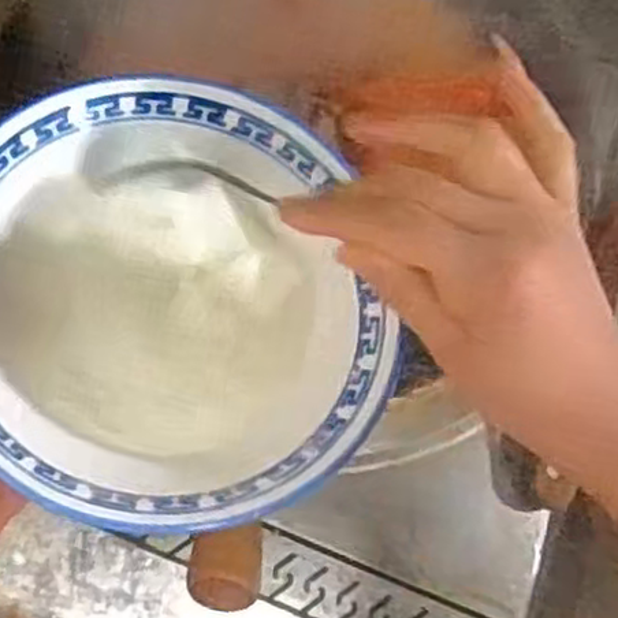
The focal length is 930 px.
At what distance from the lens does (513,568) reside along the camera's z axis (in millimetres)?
742

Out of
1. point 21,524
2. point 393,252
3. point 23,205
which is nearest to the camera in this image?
point 393,252

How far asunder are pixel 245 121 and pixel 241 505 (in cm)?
17.1

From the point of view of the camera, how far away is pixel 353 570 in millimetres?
706

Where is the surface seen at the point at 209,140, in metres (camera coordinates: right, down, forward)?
(-0.045, -0.076, 0.415)

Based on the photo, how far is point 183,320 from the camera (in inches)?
16.13

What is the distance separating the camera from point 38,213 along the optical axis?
396 mm

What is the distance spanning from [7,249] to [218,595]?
0.196 meters

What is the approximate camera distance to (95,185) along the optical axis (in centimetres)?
40.7

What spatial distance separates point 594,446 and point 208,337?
0.160 meters

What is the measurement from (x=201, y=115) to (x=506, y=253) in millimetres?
158

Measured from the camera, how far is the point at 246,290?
415mm

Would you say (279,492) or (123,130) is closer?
(279,492)

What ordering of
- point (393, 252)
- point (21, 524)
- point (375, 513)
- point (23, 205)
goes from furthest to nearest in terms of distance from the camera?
point (375, 513), point (21, 524), point (23, 205), point (393, 252)

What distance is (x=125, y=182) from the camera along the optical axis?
412 millimetres

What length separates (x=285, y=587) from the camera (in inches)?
27.02

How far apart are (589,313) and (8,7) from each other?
0.656 m

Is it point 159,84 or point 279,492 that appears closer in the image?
point 279,492

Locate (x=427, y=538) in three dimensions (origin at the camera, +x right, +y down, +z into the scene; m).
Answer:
(0.086, 0.174, 0.733)

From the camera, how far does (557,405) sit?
0.341 m

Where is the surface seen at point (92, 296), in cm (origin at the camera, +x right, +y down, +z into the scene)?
(-9.6, -0.6, 40.2)

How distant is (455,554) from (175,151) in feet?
1.456

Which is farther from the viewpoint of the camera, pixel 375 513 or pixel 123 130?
pixel 375 513
